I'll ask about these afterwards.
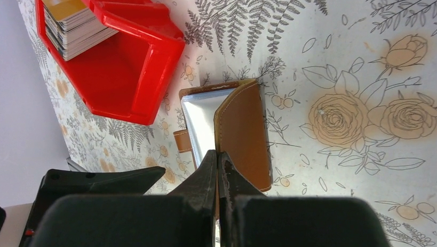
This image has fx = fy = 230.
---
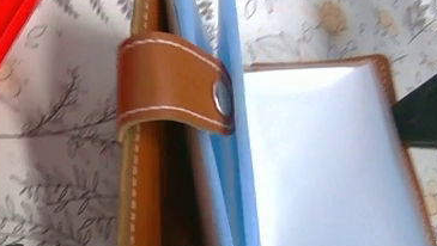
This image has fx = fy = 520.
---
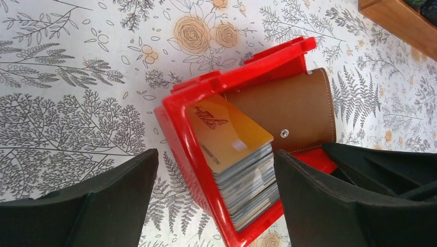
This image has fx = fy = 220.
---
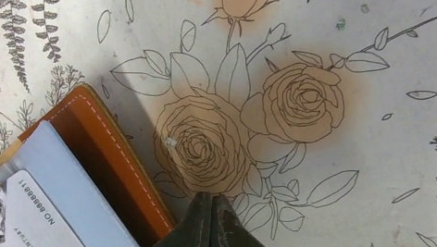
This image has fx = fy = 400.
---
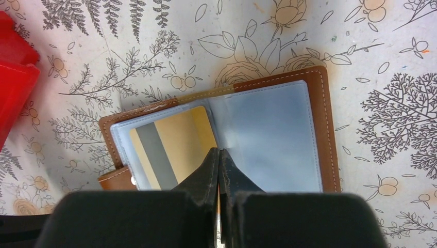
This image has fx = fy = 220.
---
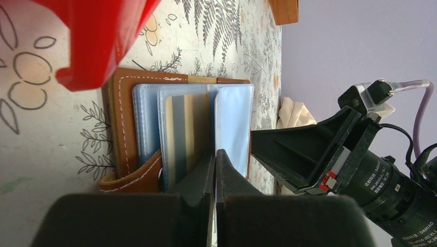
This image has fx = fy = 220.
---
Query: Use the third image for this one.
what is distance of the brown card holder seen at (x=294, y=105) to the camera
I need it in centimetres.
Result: The scene depth at the brown card holder seen at (x=294, y=105) is 21.8 centimetres.
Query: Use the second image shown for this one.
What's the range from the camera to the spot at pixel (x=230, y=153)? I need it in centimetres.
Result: Measured from the camera, the spot at pixel (x=230, y=153) is 14.3 centimetres away.
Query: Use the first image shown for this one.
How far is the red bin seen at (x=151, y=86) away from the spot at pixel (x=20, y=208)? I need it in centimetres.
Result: A string stretched from the red bin seen at (x=151, y=86) to the spot at pixel (x=20, y=208) would measure 17.2 centimetres.
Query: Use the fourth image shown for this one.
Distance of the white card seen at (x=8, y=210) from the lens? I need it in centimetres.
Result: The camera is separated from the white card seen at (x=8, y=210) by 17.2 centimetres.
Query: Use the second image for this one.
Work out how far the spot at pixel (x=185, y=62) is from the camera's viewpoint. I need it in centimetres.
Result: The spot at pixel (x=185, y=62) has a depth from the camera of 13.7 centimetres.
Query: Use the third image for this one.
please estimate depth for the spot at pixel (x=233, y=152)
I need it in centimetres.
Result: In camera coordinates, the spot at pixel (x=233, y=152) has a depth of 15.1 centimetres.
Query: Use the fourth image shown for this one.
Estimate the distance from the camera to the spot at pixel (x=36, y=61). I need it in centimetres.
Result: From the lens, the spot at pixel (x=36, y=61) is about 16.7 centimetres away.
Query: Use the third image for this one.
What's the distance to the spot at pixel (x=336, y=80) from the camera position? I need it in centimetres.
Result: The spot at pixel (x=336, y=80) is at a depth of 33.3 centimetres.
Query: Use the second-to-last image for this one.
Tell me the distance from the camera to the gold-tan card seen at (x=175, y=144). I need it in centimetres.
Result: The scene depth at the gold-tan card seen at (x=175, y=144) is 14.9 centimetres.
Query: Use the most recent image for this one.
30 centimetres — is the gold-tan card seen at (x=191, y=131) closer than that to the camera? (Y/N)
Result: Y
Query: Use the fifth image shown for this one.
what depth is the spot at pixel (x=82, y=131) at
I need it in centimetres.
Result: Along the camera's viewing axis, the spot at pixel (x=82, y=131) is 19.8 centimetres out.
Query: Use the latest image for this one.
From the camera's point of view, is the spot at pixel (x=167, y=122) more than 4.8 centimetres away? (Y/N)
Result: Y
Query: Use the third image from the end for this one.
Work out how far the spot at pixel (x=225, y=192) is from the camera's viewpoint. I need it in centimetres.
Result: Measured from the camera, the spot at pixel (x=225, y=192) is 14.8 centimetres away.
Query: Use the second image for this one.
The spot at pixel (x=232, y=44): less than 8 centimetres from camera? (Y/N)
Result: N
